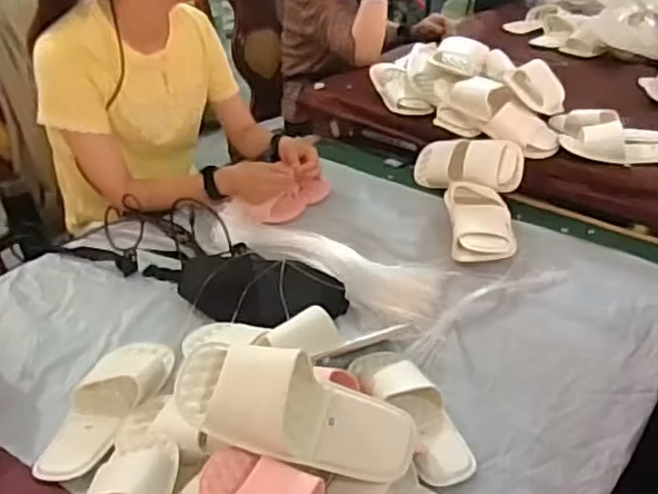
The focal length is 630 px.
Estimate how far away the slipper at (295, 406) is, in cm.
70.7
